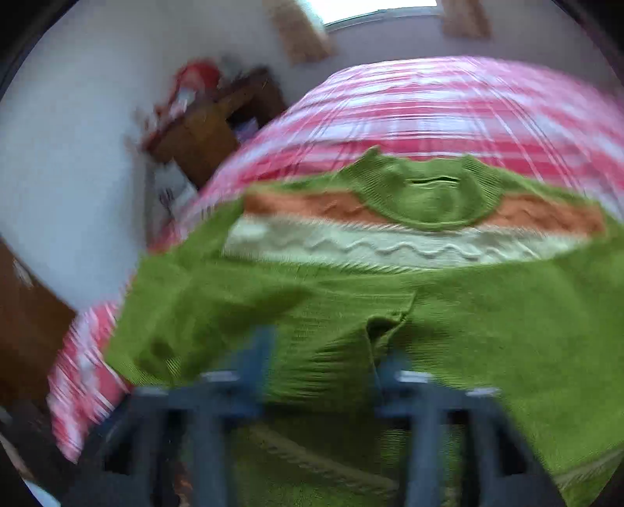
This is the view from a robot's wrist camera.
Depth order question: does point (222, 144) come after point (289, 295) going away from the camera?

Yes.

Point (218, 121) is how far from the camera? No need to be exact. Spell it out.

One hundred twenty-nine centimetres.

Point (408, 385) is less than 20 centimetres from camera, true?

Yes.

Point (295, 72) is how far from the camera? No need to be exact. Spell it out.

One hundred fifty-seven centimetres.

